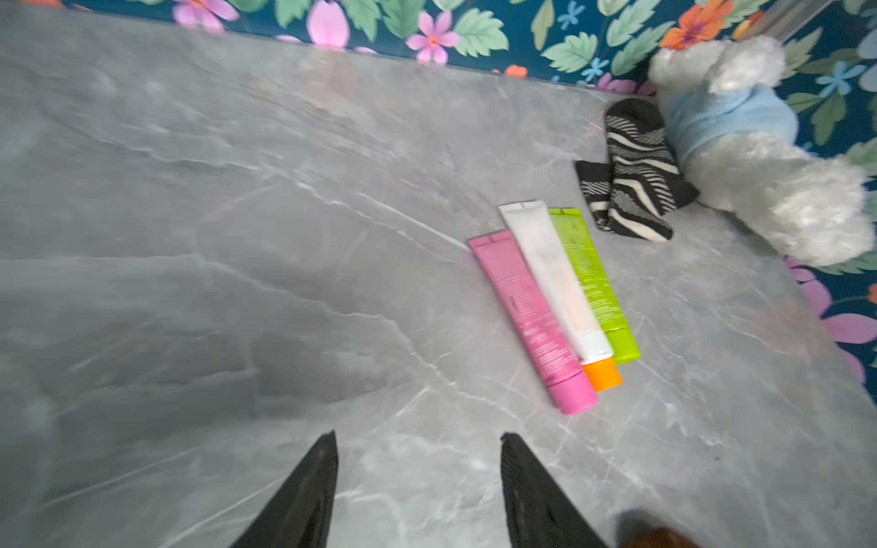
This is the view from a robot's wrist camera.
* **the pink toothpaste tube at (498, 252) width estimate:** 3cm
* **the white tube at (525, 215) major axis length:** 15cm
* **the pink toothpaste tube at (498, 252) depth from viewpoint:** 27cm
